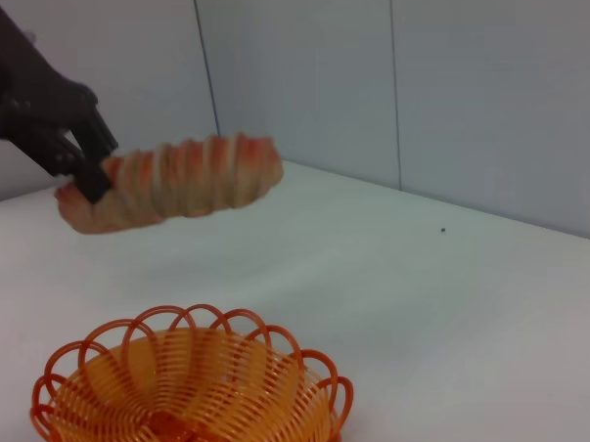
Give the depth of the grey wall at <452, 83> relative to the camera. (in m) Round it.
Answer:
The grey wall at <452, 83> sits about 0.55 meters away.
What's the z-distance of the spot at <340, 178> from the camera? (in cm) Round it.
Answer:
Estimated at 73 centimeters.
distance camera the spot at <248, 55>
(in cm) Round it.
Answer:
Roughly 83 centimeters.
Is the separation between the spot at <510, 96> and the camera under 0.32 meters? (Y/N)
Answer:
N
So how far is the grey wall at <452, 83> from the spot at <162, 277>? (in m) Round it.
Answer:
My estimate is 0.32 meters.
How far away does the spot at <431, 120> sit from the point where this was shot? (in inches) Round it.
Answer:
The spot at <431, 120> sits about 23 inches away.
